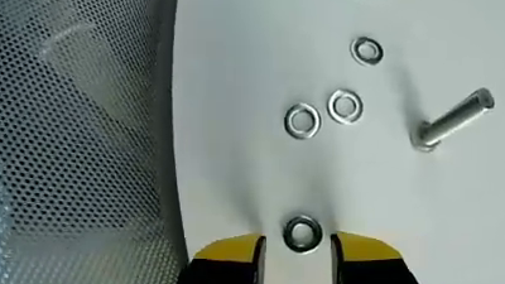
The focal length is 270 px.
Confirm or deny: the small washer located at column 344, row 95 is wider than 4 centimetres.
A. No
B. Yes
A
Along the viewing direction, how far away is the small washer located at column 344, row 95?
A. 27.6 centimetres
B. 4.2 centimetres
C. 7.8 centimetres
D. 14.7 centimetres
D
